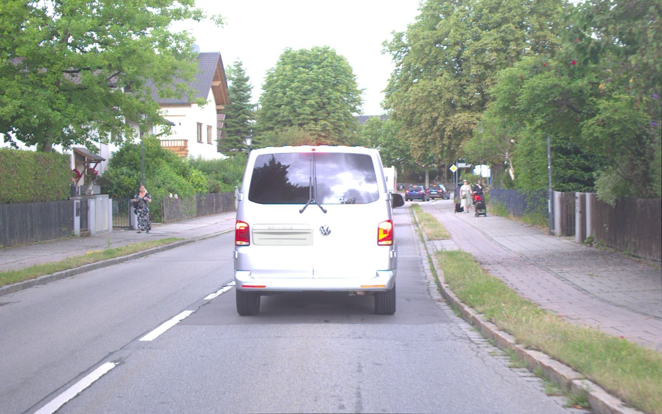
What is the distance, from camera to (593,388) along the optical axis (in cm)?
802

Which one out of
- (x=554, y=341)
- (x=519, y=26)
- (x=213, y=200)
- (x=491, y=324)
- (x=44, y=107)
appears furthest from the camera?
(x=519, y=26)

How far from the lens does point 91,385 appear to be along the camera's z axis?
906 cm

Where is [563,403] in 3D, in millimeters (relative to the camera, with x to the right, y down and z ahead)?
(1621, 1376, 8144)

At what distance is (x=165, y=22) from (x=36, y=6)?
135 inches

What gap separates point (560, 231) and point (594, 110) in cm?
1158

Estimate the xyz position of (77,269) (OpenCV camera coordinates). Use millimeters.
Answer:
(-4467, 1174, 20967)

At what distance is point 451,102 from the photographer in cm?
6141

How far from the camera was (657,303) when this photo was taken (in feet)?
43.7

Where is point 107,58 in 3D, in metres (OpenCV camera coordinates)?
(-5.54, -3.59, 29.53)

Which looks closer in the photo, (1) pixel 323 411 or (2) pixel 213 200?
(1) pixel 323 411

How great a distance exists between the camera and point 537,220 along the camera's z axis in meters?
37.5

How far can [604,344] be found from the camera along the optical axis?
989cm

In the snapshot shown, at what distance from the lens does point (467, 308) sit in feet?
46.7

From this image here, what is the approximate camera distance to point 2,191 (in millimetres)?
26534

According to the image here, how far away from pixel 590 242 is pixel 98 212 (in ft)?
49.4

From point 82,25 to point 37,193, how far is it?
4273 millimetres

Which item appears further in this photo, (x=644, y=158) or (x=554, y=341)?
(x=644, y=158)

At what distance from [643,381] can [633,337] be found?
251 centimetres

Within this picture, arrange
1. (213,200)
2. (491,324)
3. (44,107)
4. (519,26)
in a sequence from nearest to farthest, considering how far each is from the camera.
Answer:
(491,324)
(44,107)
(213,200)
(519,26)

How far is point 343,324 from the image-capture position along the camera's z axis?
12.8 meters

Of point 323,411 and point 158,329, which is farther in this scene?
point 158,329

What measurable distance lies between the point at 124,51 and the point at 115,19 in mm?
1731
